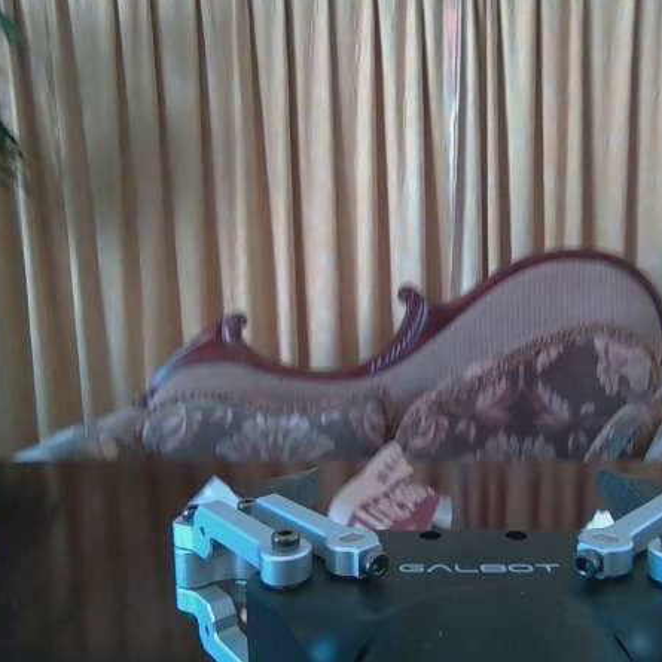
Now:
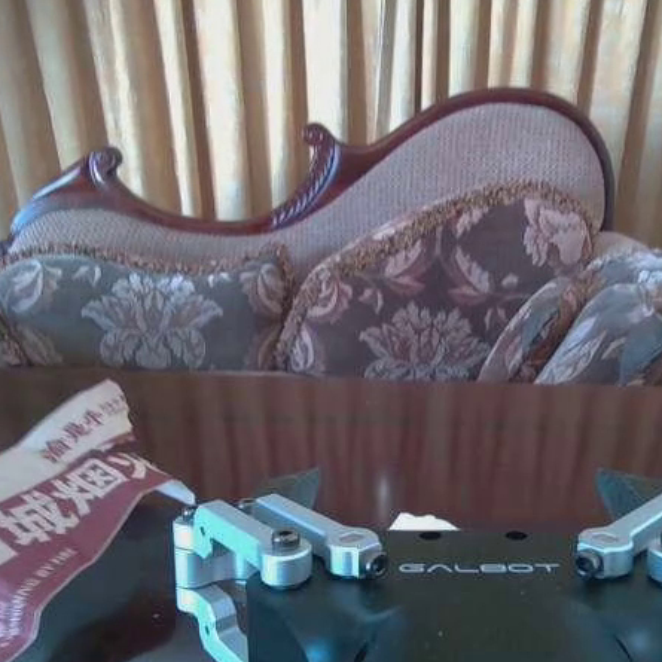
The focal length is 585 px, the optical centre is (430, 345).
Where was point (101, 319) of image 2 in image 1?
[231, 453]
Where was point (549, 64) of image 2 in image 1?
[597, 227]
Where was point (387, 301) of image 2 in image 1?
[479, 431]
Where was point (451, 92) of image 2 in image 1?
[514, 257]
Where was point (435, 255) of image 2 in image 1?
[519, 389]
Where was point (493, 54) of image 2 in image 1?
[547, 223]
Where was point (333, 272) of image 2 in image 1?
[431, 408]
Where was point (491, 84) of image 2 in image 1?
[548, 246]
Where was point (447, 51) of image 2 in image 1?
[508, 221]
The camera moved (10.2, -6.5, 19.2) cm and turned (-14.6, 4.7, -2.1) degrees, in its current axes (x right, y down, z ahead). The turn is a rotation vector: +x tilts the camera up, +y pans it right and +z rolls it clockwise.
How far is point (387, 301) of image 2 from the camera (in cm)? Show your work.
Match in image 1: (479, 431)
Lens distortion: small
Without the rotation = (479, 431) rotated by (14.6, -4.7, 2.1) degrees = (430, 282)
Parallax in x = 430 - 387 = 43 px
Pixels from centre = 430 - 430 = 0 px
Depth = (focal length * move right - pixels from centre * move ahead) / parallax = (585 * 10.2 - 0 * 19.2) / 43 = (5967 - 0) / 43 = 5967 / 43 = 138.8 cm
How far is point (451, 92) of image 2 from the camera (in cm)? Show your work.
Match in image 1: (514, 257)
Lens distortion: small
Without the rotation = (514, 257) rotated by (14.6, -4.7, 2.1) degrees = (476, 99)
Parallax in x = 476 - 451 = 25 px
Pixels from centre = 476 - 430 = 46 px
Depth = (focal length * move right - pixels from centre * move ahead) / parallax = (585 * 10.2 - 46 * 19.2) / 25 = (5967 - 883.2) / 25 = 5083.8 / 25 = 203.4 cm
